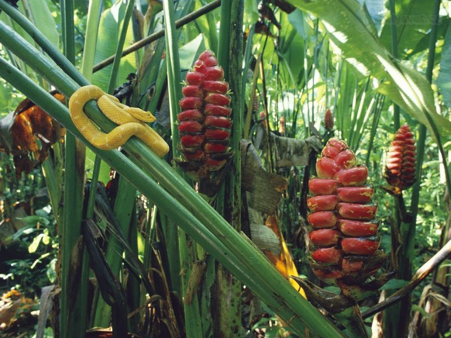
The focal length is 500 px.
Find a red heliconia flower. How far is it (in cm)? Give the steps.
Pixel: (342, 219)
Endpoints: (334, 138), (349, 285)
Span in the image = sqrt((349 - 334)^2 + (285 - 138)^2) = 148 px
True span: about 17.2 cm
Depth = focal length * true span / span in the image = 500 * 17.2 / 148 = 58.1 cm
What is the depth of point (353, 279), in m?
0.568
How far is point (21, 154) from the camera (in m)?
0.952
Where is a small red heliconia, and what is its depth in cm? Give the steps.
Pixel: (401, 160)
Endpoints: (399, 190), (405, 124)
Span in the image = sqrt((405 - 399)^2 + (190 - 124)^2) = 66 px
True span: about 13.8 cm
Depth = focal length * true span / span in the image = 500 * 13.8 / 66 = 104.5 cm
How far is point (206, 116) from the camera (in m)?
0.674
